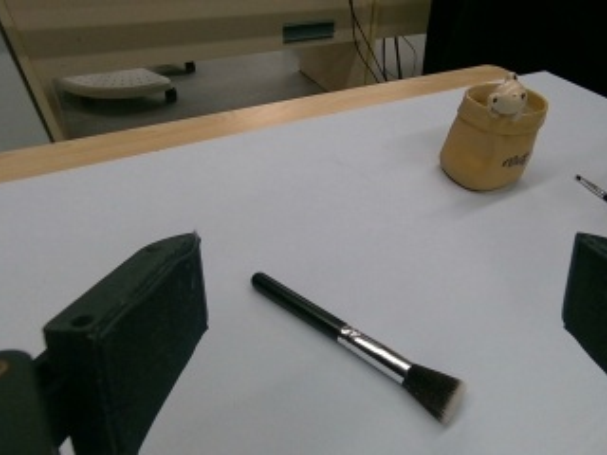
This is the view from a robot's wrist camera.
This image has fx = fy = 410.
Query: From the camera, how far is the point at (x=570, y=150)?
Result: 43.5cm
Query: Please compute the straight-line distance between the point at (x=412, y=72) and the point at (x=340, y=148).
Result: 174.6cm
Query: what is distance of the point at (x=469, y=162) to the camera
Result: 35.8cm
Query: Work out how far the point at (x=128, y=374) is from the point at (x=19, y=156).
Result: 46.3cm
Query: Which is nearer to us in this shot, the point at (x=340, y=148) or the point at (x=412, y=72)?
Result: the point at (x=340, y=148)
